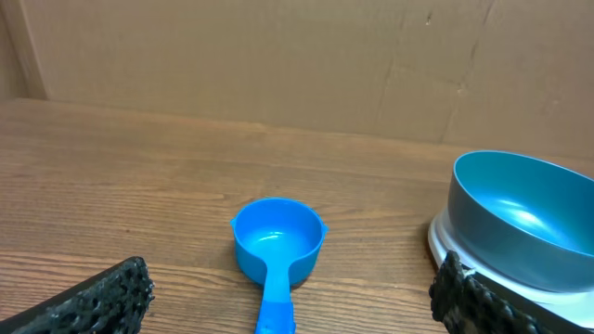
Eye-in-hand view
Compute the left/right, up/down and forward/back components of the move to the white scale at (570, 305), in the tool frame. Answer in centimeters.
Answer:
Right: 24.2 centimeters, down: 15.5 centimeters, forward: 11.4 centimeters
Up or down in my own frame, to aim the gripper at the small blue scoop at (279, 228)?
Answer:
Down
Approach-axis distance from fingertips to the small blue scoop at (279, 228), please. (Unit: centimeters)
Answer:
Approx. 19.8 centimeters
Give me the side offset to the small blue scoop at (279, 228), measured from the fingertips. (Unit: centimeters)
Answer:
Left: 2.0 centimeters
